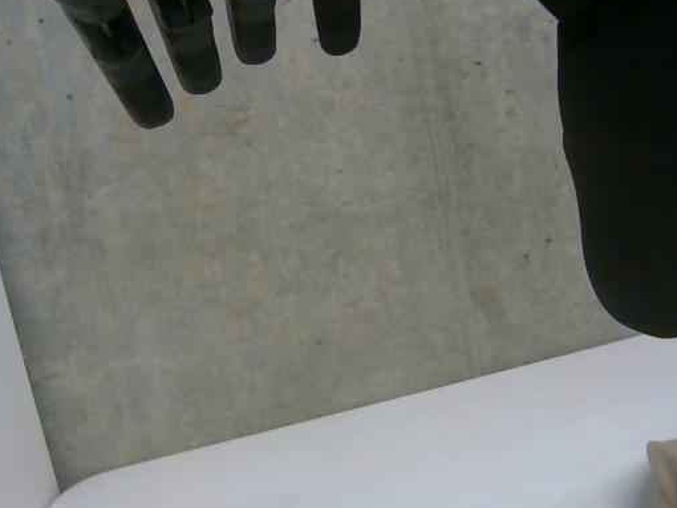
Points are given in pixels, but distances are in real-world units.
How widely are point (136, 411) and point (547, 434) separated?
499 millimetres

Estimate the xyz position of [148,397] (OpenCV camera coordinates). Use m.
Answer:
(-0.245, 0.185, 0.680)

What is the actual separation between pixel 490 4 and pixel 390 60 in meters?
0.159

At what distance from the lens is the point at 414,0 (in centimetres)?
67.4

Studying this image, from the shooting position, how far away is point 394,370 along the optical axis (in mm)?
716

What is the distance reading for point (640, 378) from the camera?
0.613 metres

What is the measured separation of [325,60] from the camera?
66.7cm

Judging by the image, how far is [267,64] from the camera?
2.158 feet

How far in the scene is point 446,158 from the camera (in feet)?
2.289

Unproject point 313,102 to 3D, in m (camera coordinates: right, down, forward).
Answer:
(-0.031, -0.196, 0.670)

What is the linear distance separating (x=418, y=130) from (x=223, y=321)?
36.0cm

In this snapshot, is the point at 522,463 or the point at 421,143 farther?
the point at 421,143

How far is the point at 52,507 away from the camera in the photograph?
61.9cm

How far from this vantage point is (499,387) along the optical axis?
2.229 feet

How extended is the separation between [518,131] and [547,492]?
0.462 meters

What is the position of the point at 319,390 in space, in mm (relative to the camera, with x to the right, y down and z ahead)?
(-25, 184, 706)

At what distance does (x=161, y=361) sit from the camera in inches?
26.71

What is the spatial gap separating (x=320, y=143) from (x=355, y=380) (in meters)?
0.320

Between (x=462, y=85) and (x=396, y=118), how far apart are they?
0.103 m

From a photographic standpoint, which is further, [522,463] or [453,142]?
[453,142]
